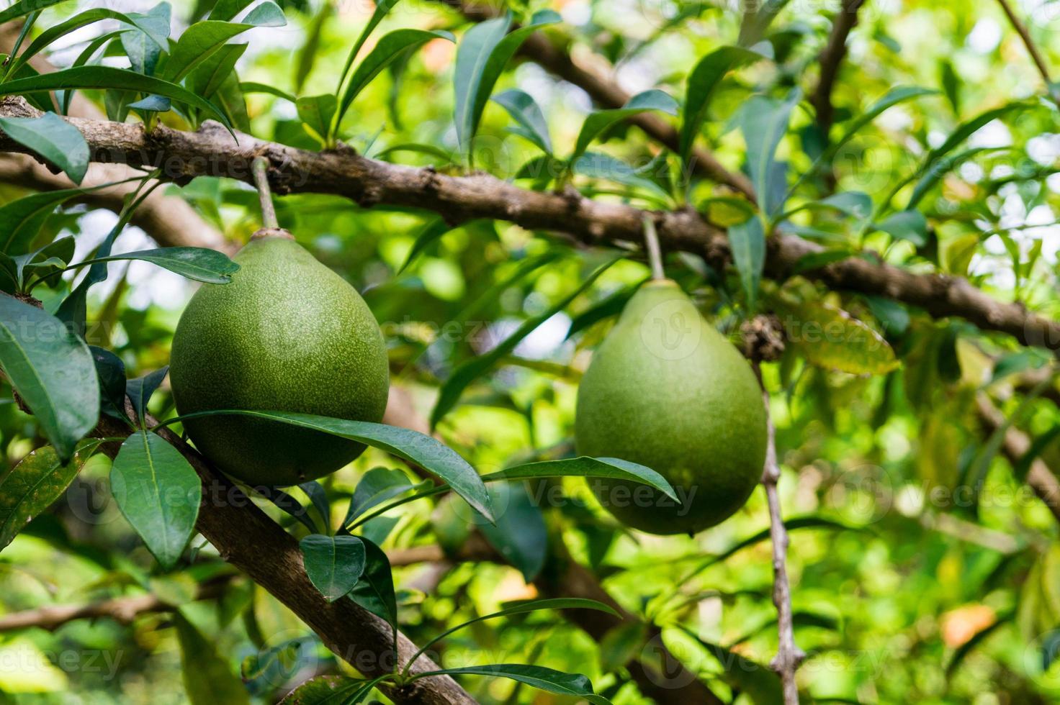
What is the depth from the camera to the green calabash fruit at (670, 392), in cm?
149.5
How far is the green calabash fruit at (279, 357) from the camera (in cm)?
137.4
